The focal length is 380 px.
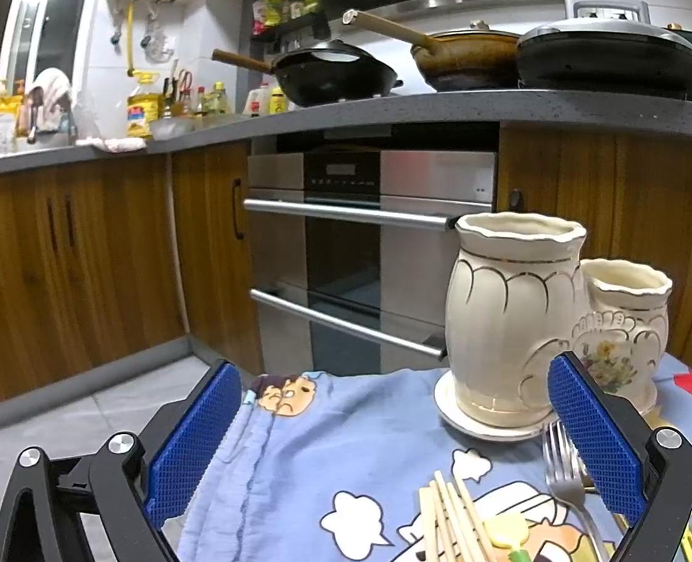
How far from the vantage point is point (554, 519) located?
0.168 m

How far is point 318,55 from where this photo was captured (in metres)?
0.888

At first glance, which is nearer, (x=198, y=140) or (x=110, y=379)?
(x=198, y=140)

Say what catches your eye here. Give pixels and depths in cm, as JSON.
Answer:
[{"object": "fork", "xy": [567, 470], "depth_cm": 19.6}, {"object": "oven", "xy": [358, 241], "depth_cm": 69.7}, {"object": "green-handled yellow utensil", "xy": [520, 557], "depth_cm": 14.4}, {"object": "counter", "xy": [520, 105], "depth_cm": 42.2}, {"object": "holder", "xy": [520, 321], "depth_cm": 19.9}]

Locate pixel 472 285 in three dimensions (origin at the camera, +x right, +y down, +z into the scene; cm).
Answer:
(7.4, 0.3, 21.7)

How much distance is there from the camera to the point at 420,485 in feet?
0.700

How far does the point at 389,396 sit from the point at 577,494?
0.544ft

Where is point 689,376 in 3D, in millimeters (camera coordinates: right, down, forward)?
(332, 105, 255)

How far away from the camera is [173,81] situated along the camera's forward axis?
1393 millimetres

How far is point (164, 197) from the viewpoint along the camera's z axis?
1.173m

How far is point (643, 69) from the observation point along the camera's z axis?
0.295 m

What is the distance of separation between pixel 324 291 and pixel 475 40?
60.1 centimetres

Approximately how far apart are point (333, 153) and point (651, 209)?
0.538 m

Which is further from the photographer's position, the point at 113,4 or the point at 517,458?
the point at 113,4

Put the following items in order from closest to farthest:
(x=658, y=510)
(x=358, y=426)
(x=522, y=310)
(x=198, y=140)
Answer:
(x=658, y=510), (x=522, y=310), (x=358, y=426), (x=198, y=140)

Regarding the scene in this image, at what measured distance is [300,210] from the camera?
71.0cm

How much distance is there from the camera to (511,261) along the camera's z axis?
19.9cm

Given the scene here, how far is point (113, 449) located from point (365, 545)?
159 mm
